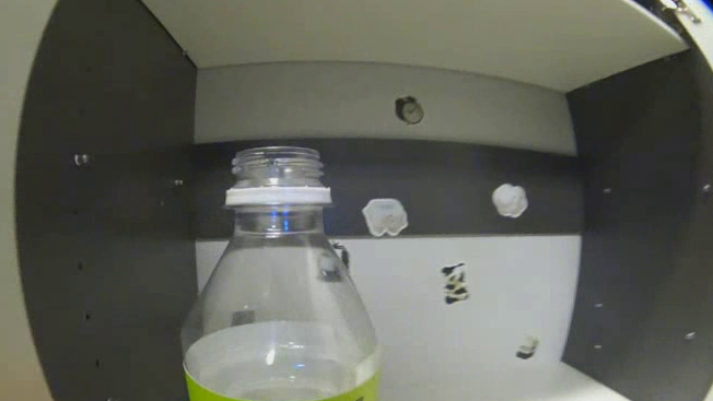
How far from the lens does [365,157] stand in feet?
1.211

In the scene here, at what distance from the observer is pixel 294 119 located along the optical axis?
360 millimetres

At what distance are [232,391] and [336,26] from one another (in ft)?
1.115

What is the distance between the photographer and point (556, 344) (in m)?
0.400

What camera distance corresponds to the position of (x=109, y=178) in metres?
0.166

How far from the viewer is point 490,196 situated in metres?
0.393

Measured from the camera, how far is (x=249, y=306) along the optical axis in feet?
0.295

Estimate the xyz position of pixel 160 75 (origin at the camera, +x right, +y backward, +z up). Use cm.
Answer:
(-15.4, -24.3, 12.7)

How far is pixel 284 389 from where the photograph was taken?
7.7cm

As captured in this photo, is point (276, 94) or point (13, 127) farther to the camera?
point (276, 94)

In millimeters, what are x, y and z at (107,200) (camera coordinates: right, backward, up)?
(-139, -163, 5)

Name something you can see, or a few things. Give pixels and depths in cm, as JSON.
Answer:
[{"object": "bottle", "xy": [281, 369], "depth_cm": 8.1}]

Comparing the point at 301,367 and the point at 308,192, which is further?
the point at 308,192

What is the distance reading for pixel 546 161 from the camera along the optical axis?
0.413 meters

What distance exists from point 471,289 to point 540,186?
17.4 cm

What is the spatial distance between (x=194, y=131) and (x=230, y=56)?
0.105m

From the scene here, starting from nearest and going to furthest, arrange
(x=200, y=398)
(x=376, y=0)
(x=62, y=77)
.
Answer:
(x=200, y=398) < (x=62, y=77) < (x=376, y=0)

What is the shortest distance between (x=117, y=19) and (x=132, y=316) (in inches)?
8.95
